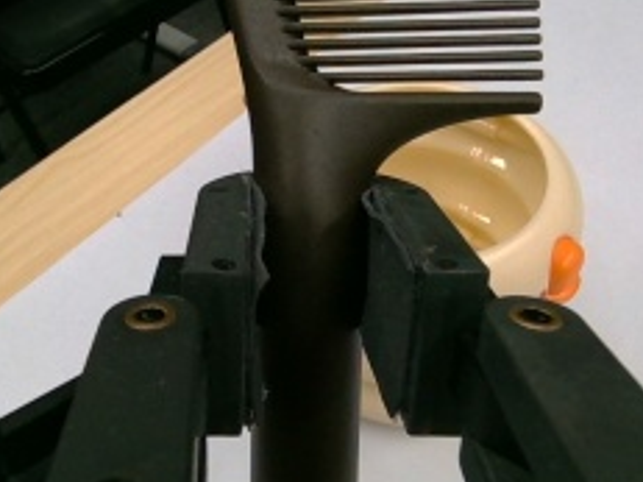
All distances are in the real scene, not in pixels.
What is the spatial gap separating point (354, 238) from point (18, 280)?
283 millimetres

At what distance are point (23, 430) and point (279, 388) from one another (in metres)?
0.045

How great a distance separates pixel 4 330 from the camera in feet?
0.906

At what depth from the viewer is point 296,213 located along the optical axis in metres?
0.098

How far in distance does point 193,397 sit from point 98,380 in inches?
0.40

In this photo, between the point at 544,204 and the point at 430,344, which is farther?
the point at 544,204

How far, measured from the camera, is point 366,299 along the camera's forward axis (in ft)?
0.333

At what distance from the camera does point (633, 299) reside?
27.6 centimetres

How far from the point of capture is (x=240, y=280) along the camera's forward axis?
76 mm

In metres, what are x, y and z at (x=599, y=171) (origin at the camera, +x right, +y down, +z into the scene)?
(0.143, -0.036, 0.325)

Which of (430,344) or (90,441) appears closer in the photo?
(90,441)

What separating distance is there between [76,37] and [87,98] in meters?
0.592

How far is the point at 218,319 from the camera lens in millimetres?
77

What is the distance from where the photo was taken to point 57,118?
1379 millimetres

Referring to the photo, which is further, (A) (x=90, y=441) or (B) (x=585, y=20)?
(B) (x=585, y=20)

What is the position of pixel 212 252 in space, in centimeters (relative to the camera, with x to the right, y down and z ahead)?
(-1.5, 0.1, 8.1)

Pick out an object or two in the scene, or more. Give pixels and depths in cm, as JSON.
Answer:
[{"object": "cup", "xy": [499, 190], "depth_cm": 23.5}]

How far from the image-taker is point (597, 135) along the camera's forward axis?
342 millimetres
